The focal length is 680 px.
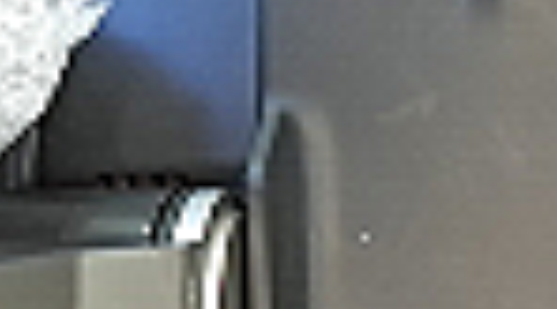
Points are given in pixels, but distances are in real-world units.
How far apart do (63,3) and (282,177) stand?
16.0 centimetres

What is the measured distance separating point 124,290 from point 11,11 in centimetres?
15.4

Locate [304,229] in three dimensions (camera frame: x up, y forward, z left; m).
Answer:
(-0.043, 0.396, -0.014)

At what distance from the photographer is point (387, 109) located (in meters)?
0.407

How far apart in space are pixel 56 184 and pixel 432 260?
26.2 cm

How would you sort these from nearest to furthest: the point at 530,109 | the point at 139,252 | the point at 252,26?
1. the point at 139,252
2. the point at 530,109
3. the point at 252,26

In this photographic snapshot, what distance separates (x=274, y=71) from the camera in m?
0.422

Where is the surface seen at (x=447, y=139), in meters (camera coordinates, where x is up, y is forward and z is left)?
(0.009, 0.398, -0.096)

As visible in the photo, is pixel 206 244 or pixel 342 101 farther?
pixel 342 101

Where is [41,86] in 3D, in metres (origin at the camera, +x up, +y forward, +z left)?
(0.038, 0.370, 0.133)

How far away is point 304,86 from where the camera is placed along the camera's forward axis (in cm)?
41.7

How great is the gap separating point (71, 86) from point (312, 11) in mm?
195

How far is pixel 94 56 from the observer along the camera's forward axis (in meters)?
0.497

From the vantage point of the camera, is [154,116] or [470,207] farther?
[154,116]

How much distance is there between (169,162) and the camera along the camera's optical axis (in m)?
0.462

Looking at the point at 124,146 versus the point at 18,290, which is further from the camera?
the point at 124,146

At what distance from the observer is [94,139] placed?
19.27 inches

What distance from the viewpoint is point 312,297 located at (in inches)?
15.59

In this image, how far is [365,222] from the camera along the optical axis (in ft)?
1.325

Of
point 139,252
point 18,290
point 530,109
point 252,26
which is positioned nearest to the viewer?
point 18,290

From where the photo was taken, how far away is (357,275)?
0.401 m

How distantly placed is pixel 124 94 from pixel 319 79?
0.156m

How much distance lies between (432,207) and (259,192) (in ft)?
0.328
